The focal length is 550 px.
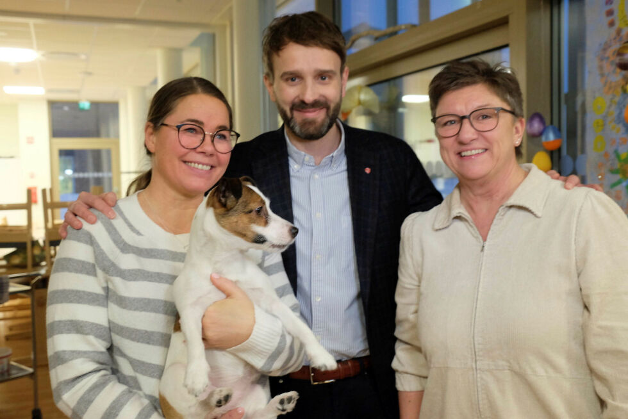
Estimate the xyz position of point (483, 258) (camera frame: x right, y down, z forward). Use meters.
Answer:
(0.43, 0.12, 1.39)

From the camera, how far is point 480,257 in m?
1.40

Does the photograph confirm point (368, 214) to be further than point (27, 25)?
No

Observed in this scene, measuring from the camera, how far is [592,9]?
2.30 meters

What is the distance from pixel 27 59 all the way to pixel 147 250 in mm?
8609

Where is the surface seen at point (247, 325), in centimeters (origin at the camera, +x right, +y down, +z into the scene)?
(-17, 29, 136)

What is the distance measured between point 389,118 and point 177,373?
290 centimetres

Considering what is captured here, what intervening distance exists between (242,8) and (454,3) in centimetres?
336

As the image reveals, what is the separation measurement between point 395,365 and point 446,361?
0.25 meters

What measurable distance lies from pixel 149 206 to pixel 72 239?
216 millimetres

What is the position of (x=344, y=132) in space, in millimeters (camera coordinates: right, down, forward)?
(109, -277, 1963)

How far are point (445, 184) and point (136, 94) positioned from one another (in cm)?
1016

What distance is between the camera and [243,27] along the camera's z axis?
234 inches

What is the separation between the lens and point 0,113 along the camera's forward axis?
42.3ft

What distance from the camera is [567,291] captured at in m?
1.26

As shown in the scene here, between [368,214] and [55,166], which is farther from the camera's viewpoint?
[55,166]

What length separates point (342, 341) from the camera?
1.76m

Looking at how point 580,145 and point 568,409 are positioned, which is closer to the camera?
point 568,409

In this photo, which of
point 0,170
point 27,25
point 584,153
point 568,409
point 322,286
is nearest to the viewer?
point 568,409

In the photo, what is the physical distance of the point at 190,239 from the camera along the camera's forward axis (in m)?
1.45

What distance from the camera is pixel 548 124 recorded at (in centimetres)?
257

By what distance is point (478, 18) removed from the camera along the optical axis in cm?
284

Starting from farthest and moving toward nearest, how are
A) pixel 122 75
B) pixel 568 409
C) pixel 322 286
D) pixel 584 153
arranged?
pixel 122 75, pixel 584 153, pixel 322 286, pixel 568 409
